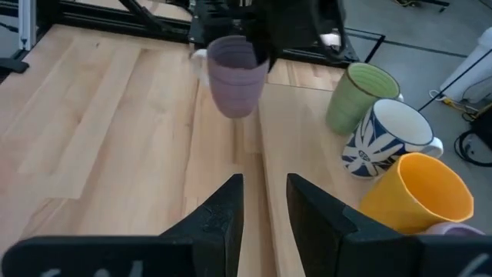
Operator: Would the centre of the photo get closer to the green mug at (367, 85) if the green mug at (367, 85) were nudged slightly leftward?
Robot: yes
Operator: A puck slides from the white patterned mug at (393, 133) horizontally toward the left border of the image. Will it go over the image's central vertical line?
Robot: yes
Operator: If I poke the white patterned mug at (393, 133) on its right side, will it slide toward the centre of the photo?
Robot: yes
